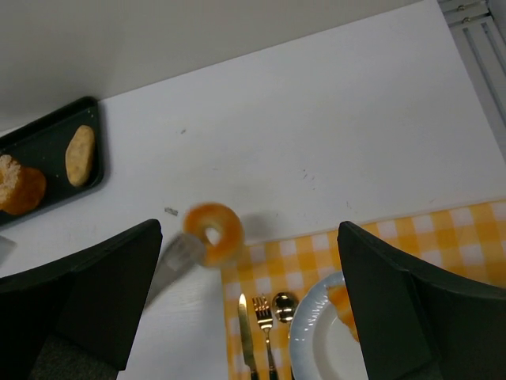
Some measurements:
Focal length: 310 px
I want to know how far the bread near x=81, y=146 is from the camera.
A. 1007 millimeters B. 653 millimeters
B. 653 millimeters
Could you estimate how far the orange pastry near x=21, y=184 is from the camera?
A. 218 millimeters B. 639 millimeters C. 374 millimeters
B. 639 millimeters
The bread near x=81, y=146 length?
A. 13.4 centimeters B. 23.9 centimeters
A. 13.4 centimeters
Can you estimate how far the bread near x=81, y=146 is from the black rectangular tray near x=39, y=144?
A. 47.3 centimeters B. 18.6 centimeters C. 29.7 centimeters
B. 18.6 centimeters
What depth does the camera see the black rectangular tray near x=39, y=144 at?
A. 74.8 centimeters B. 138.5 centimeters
A. 74.8 centimeters
